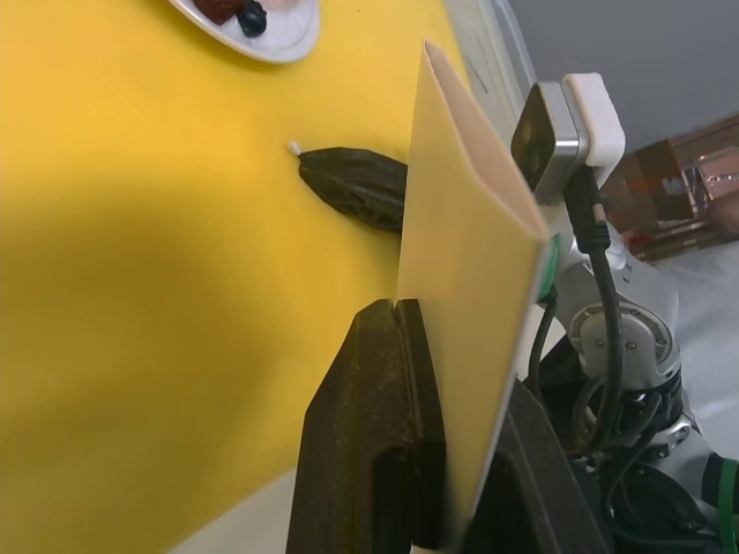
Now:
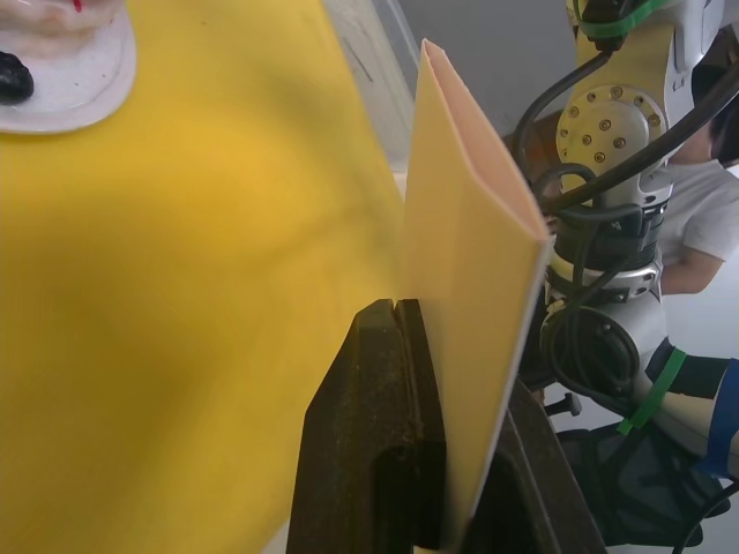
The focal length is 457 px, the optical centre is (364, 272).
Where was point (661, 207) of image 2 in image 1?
moved
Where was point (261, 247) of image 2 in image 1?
hidden
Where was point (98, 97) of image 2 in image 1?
[296, 43]
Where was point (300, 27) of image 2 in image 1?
[427, 27]
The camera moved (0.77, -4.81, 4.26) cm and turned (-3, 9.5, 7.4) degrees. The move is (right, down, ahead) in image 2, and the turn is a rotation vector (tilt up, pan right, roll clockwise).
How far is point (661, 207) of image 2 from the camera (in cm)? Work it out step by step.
Match in image 1: it moved, so can't triangulate
Estimated depth ≈ 24.2 cm
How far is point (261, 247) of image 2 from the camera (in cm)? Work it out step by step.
Match in image 1: hidden, so can't triangulate
Estimated depth ≈ 19.6 cm
